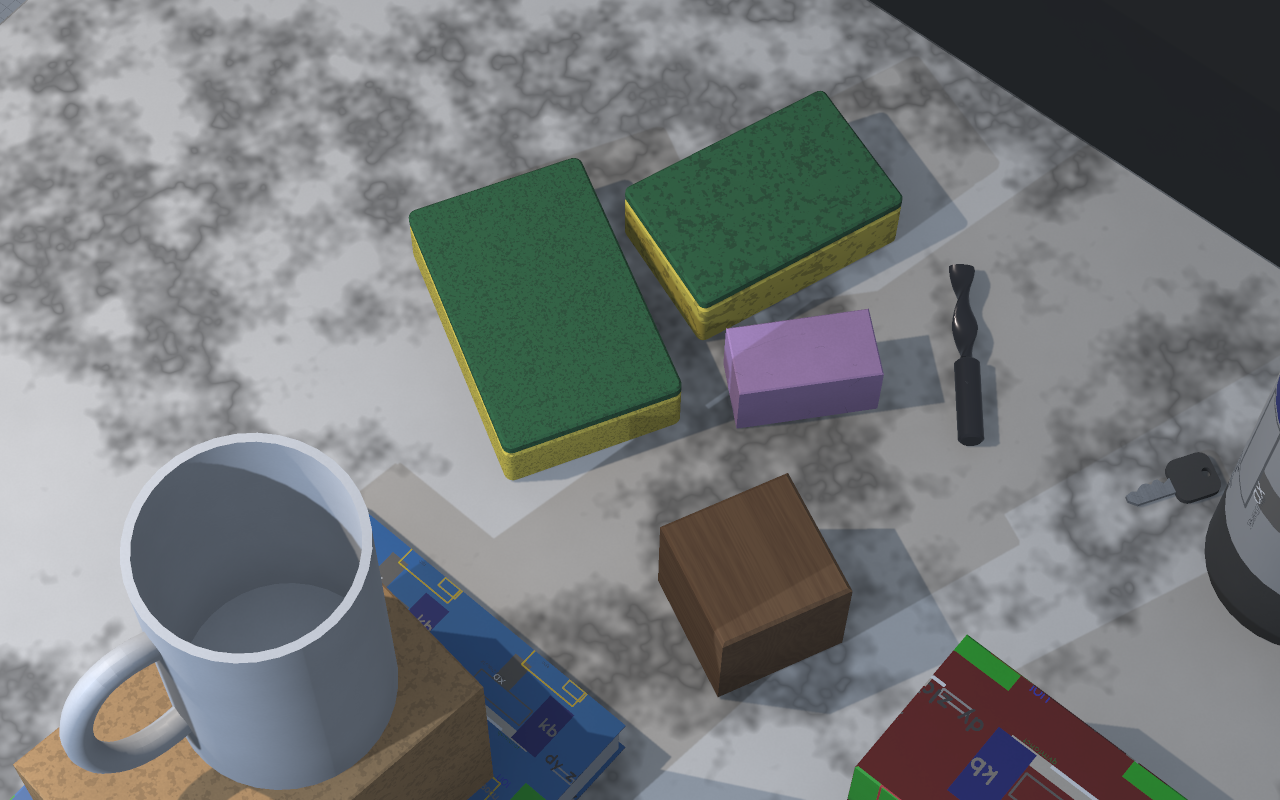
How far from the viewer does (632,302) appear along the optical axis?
1068mm

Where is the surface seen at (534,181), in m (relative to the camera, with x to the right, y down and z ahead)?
(-0.042, -0.087, 1.093)

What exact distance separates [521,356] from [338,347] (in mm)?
83

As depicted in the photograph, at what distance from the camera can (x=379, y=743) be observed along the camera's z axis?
897 millimetres

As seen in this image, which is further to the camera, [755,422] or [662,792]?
[755,422]

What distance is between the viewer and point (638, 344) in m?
1.06

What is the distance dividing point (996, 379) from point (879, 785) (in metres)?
0.21

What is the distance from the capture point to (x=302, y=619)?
35.91 inches

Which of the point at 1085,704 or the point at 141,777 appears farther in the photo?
the point at 1085,704

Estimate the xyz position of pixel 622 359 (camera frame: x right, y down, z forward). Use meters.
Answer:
(-0.007, -0.016, 1.057)

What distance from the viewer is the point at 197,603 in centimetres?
89.6

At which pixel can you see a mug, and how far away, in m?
(249,586), 0.914 m

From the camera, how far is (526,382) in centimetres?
105.2

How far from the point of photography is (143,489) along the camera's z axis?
81.5 centimetres

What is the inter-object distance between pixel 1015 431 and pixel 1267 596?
123mm

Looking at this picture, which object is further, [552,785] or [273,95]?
[273,95]

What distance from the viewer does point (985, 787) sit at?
93.8 centimetres

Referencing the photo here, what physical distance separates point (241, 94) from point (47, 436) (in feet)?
0.56
